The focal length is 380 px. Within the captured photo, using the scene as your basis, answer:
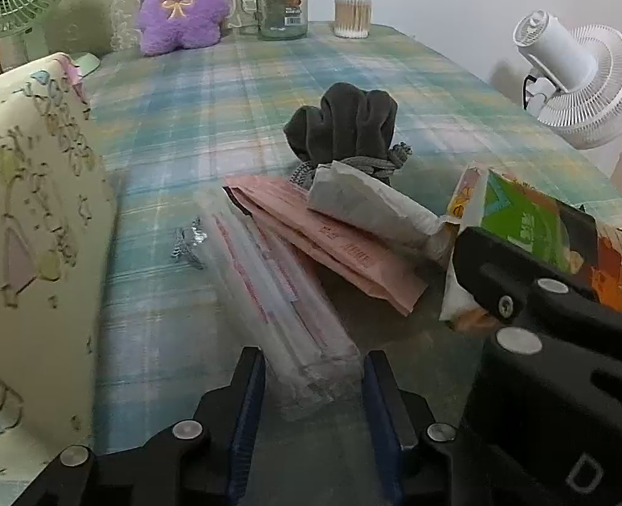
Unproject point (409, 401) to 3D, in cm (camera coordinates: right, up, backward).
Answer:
(2.4, -3.6, -8.6)

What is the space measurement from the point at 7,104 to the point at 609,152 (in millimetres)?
1358

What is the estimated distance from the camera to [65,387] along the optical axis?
95 mm

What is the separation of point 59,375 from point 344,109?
0.157m

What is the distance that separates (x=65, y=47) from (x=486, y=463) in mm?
751

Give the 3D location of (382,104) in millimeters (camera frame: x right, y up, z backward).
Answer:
(34, 70, -168)

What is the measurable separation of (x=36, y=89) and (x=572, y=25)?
1.030 metres

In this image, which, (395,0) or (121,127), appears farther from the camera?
(395,0)

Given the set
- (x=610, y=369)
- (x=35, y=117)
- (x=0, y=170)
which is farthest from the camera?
(x=35, y=117)

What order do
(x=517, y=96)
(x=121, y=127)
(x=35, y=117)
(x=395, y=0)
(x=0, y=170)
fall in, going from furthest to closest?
(x=517, y=96)
(x=395, y=0)
(x=121, y=127)
(x=35, y=117)
(x=0, y=170)

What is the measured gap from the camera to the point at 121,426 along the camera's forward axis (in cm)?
11.3

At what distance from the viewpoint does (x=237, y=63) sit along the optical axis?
0.403 meters

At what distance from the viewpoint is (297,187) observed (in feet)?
0.518

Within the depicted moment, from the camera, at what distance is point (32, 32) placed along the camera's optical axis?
37.1cm

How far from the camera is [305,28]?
1.610 ft

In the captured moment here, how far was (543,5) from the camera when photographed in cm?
59.5

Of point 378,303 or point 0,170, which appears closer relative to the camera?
point 0,170

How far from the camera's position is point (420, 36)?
2.069 ft

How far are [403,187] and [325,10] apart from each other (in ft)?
1.727

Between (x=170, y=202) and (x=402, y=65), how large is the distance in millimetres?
333

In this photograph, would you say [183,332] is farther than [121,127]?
No

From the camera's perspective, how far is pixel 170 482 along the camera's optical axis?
0.188ft

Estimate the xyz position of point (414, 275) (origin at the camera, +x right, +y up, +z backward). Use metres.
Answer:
(0.042, -0.009, -0.148)
